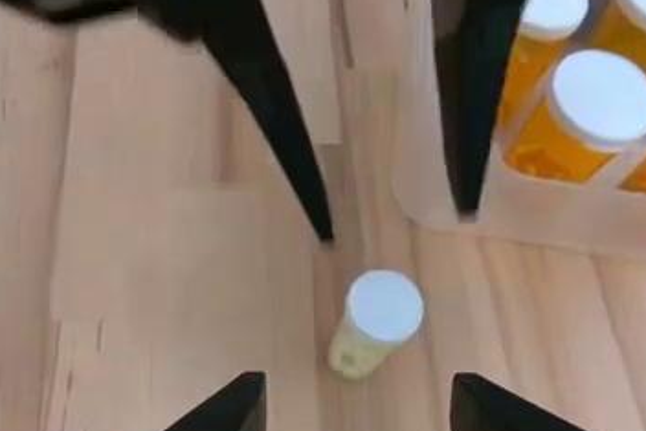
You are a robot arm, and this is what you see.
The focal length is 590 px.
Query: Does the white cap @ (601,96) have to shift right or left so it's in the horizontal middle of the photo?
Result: left
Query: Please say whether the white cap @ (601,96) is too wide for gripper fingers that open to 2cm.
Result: yep
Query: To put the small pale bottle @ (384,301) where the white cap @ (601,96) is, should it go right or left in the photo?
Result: right
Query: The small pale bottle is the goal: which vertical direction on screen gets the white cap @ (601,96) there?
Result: down
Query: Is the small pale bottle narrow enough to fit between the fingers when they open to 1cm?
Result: nope
